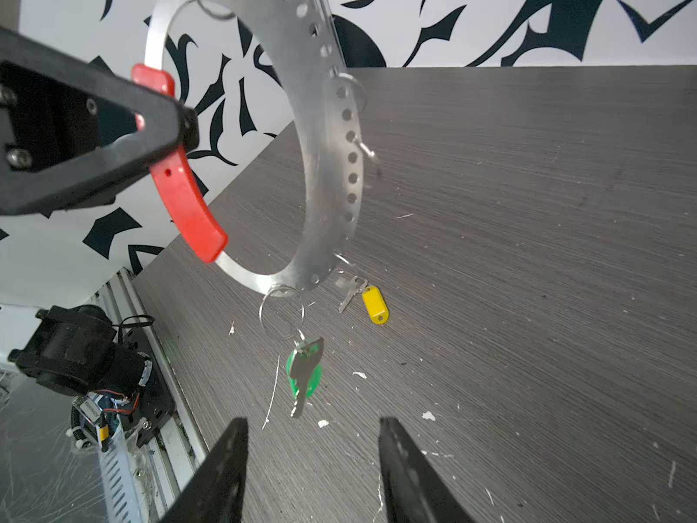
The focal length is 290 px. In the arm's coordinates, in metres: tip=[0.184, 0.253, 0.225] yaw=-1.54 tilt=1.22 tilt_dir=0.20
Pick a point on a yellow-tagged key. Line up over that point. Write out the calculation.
Yellow-tagged key: pixel (376, 306)
Going straight down, the gripper lands at: (421, 494)
Offset right in the picture: about -0.010 m
Offset up in the picture: about 0.168 m
Picture right, in the arm's axes = (cos(yaw), sin(yaw)) = (cos(-1.54), sin(-1.54)) = (0.031, -1.000)
Picture up, in the arm's axes = (-sin(yaw), cos(yaw)) = (1.000, 0.031)
Move = offset right * picture right + offset up * picture up = -0.010 * (0.031, -1.000) + 0.168 * (1.000, 0.031) = (0.168, 0.015) m
Goal = tip + move = (0.184, 0.253) + (0.168, 0.015) = (0.352, 0.268) m
Length of the move = sqrt(0.168^2 + 0.015^2) = 0.169 m
Already lined up (within 0.02 m)? 0.169 >= 0.02, so no
